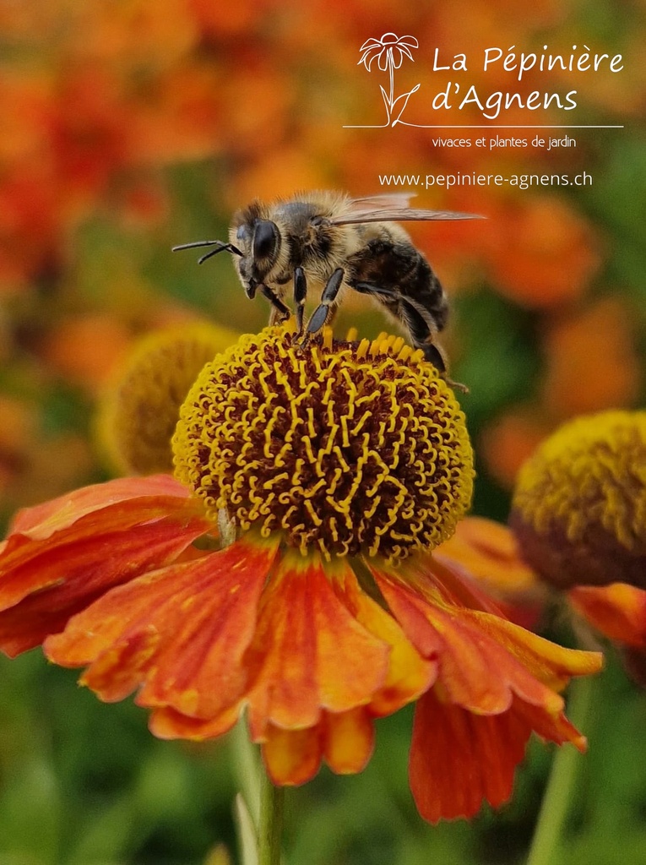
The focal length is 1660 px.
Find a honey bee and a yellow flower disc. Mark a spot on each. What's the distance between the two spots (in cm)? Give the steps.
Honey bee: pixel (339, 261), depth: about 9.8 cm
Yellow flower disc: pixel (328, 443), depth: about 8.5 cm
Offset across the image: about 1.1 cm
Depth offset = 9.8 - 8.5 = 1.3 cm
Straight-line distance = sqrt(offset across the image^2 + depth offset^2) = sqrt(1.1^2 + 1.3^2) = 1.7 cm
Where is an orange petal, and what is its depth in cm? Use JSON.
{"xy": [173, 633], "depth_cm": 7.7}
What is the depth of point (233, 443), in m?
0.087
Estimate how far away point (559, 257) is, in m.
0.138
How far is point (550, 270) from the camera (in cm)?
13.7
